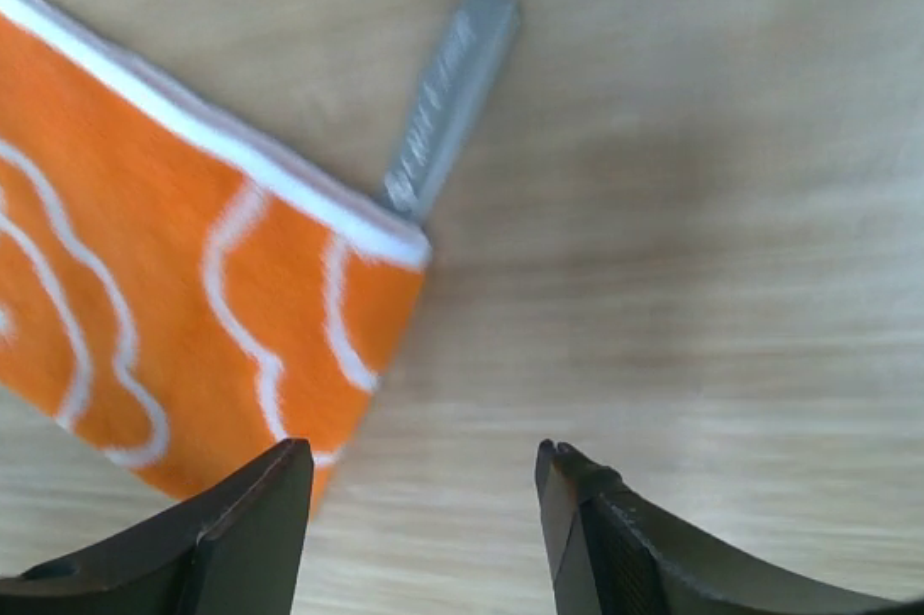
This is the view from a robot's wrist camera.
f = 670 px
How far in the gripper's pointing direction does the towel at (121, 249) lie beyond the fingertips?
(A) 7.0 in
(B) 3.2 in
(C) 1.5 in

(B)

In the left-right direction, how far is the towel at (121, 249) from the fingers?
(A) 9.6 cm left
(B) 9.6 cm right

(A)

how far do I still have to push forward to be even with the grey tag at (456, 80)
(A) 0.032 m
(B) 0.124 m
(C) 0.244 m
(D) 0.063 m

(D)

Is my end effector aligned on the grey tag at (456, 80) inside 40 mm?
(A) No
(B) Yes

(A)

